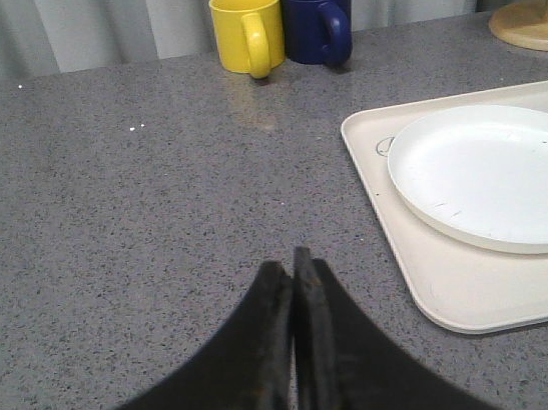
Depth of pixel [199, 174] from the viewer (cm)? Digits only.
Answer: 46.5
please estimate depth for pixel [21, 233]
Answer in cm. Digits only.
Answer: 42.8
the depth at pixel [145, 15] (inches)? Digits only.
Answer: 26.0
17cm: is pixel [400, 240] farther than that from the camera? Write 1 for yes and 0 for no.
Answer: 1
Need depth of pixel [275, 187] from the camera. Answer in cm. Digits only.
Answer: 43.7
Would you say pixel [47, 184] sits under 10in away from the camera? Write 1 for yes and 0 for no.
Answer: 0
